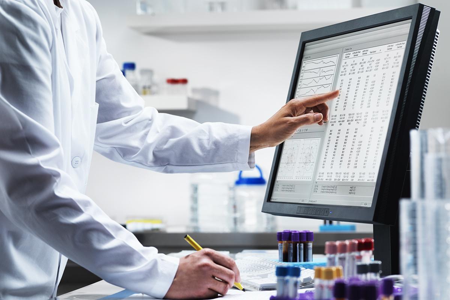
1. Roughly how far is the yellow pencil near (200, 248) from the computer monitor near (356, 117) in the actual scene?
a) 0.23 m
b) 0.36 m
b
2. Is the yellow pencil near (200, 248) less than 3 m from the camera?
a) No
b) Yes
b
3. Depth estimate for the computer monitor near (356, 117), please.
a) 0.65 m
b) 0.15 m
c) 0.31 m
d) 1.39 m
d
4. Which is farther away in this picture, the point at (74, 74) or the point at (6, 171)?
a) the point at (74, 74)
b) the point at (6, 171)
a
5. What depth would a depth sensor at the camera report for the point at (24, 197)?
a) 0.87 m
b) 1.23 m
b
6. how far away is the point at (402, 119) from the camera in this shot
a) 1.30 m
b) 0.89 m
a
